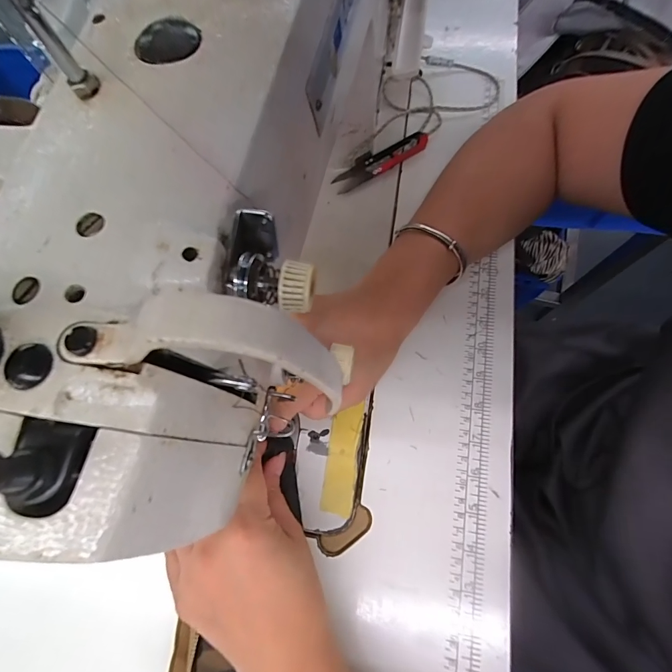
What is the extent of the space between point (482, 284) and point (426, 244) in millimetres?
83

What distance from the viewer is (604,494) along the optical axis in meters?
0.340

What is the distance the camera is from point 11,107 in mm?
138

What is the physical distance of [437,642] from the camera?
254 mm

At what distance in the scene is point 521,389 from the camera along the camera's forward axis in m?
0.451

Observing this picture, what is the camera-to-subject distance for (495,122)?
0.319m

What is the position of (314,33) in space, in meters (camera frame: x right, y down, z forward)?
(-0.009, -0.123, 0.152)

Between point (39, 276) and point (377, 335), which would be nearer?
point (39, 276)

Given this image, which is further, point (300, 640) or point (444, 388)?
point (444, 388)

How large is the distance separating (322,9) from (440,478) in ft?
0.953

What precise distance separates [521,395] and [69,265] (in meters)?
0.465

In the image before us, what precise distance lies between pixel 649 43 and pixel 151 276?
71.8cm

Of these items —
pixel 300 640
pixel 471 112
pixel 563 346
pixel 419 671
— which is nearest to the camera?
pixel 300 640

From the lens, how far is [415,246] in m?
0.286

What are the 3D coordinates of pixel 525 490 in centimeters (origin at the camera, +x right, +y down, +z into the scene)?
(19.3, 15.8, 38.0)

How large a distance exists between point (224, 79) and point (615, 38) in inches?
24.89

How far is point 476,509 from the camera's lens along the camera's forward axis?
0.908 feet

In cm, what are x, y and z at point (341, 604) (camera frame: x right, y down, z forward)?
(0.4, 19.0, 26.4)

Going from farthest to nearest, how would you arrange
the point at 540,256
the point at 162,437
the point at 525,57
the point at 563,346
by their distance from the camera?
1. the point at 540,256
2. the point at 525,57
3. the point at 563,346
4. the point at 162,437

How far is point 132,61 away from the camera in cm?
12.0

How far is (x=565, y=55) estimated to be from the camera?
0.522 m

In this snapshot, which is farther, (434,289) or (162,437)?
(434,289)

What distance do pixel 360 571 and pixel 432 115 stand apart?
42.6 centimetres
